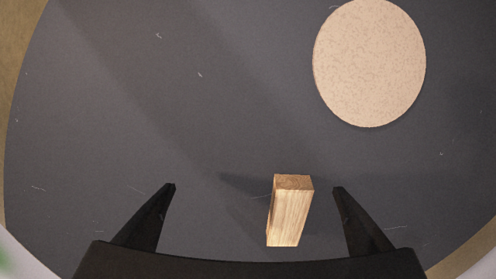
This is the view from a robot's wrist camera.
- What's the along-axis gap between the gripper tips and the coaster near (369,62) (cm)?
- 2.8 centimeters.
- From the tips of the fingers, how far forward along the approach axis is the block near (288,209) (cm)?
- 0.8 centimeters.
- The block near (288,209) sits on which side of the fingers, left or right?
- Right.
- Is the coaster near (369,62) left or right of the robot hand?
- Right.
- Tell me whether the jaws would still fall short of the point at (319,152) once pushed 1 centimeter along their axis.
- Yes.
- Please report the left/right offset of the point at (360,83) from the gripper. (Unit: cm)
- Right: 7.0 centimeters.
